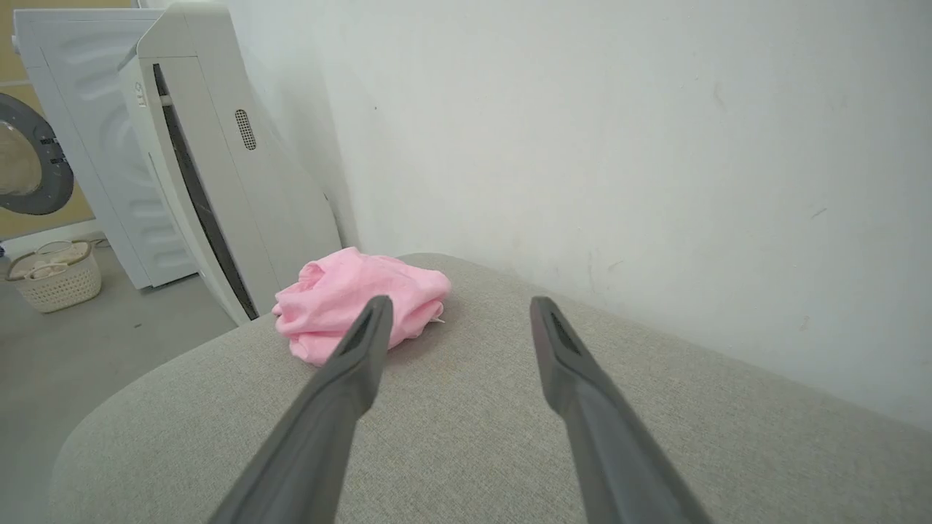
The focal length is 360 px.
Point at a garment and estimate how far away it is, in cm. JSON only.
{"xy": [347, 277], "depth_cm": 34.5}
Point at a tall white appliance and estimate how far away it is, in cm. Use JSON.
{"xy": [244, 199], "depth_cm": 83.1}
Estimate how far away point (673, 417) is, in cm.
27.2
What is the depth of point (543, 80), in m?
0.500
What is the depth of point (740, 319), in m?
0.438
